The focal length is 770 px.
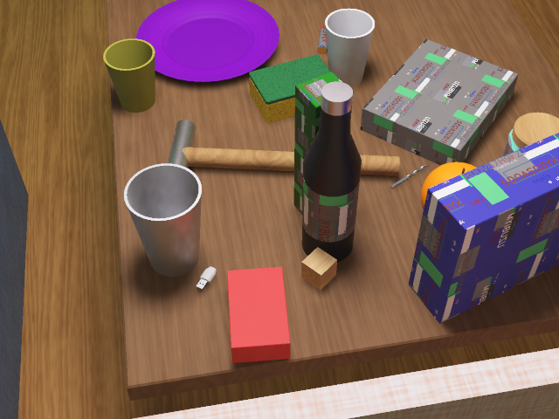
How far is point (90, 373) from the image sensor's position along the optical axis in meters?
1.528

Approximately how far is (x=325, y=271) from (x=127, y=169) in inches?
12.07

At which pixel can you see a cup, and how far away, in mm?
(133, 80), 1011 mm

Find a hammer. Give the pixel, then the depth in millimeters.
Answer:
(255, 157), 970 millimeters

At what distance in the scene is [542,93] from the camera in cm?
108.3

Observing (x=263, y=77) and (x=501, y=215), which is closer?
(x=501, y=215)

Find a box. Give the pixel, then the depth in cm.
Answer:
(438,103), 101.2 cm

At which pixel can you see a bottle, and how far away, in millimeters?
(331, 177), 784 millimeters

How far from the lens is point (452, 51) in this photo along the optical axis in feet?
3.557

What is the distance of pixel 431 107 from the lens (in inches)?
39.61

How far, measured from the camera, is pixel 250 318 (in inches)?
31.73

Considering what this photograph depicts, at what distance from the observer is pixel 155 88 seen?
1.096m

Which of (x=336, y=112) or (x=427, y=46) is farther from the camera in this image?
(x=427, y=46)

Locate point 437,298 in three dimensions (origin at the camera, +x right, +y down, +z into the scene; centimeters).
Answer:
(16.7, 9.5, 81.8)

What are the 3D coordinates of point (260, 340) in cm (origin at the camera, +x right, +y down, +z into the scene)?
(-1.9, 13.4, 78.8)

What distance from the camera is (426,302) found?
84.4cm

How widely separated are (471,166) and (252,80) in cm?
32.5

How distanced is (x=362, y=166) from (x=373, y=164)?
0.043ft

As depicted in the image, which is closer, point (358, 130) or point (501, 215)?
point (501, 215)

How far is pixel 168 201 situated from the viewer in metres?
0.873

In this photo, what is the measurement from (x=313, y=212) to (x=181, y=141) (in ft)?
0.787
